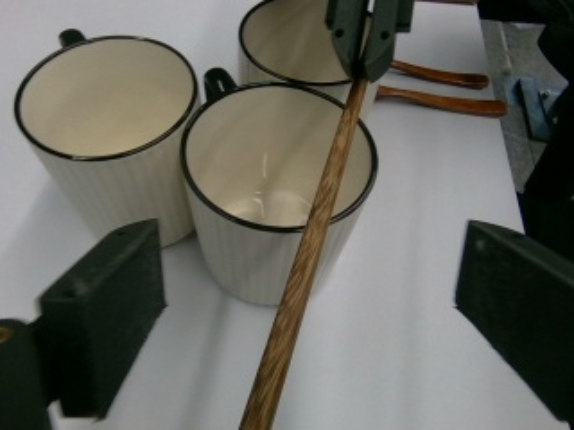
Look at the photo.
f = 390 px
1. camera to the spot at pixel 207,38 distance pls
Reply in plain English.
The spot at pixel 207,38 sits about 37.3 cm away.
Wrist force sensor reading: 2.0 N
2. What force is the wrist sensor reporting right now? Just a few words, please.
2.0 N
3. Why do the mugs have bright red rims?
They don't; the rims are black.
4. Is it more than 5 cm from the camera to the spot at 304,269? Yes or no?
yes
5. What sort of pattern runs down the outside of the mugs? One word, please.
Ribbed
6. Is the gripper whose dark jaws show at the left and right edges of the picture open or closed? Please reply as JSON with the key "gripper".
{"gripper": "open"}
